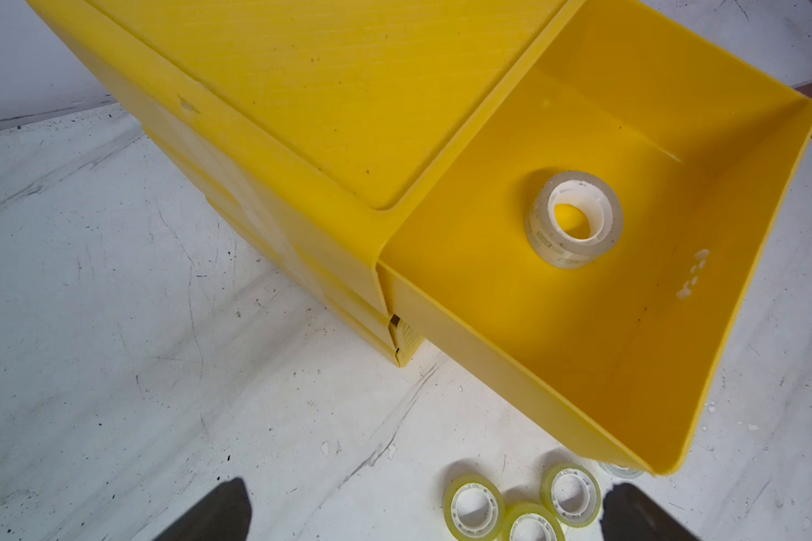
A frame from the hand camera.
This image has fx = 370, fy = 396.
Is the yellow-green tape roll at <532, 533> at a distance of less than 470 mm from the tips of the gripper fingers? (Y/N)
Y
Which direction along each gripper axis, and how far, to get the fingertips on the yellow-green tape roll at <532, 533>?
right 81 mm / down 202 mm / forward 119 mm
